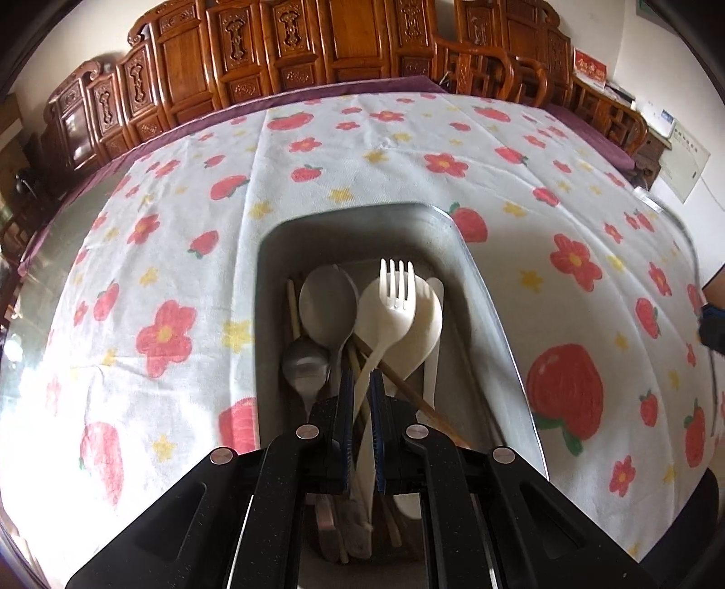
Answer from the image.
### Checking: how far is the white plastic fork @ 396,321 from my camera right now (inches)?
Along the camera's viewing axis, the white plastic fork @ 396,321 is 6.1 in out.

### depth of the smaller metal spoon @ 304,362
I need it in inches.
The photo places the smaller metal spoon @ 304,362 at a depth of 6.0 in.

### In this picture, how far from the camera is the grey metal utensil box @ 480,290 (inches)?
The grey metal utensil box @ 480,290 lies at roughly 5.5 in from the camera.

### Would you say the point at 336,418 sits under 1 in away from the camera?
no

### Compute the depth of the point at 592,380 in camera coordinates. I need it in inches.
The photo places the point at 592,380 at a depth of 6.1 in.

